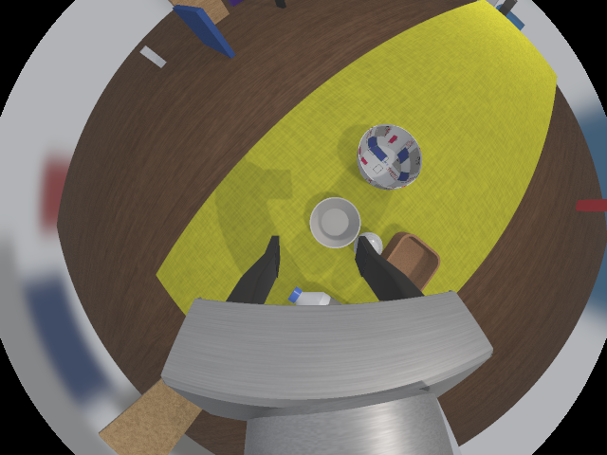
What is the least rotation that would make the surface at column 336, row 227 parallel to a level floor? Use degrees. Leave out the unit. 0
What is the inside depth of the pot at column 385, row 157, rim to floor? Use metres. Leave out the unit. 0.07
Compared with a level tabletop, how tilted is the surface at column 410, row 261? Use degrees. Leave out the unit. 0
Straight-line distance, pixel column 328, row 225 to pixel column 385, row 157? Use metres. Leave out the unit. 0.17
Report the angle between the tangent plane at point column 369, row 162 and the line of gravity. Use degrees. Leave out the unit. 90
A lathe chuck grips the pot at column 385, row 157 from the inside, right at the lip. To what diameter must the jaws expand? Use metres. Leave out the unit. 0.10
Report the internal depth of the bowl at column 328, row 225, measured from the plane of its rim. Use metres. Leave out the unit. 0.03
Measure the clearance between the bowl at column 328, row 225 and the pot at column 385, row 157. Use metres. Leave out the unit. 0.05
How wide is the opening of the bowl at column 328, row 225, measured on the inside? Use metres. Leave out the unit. 0.08
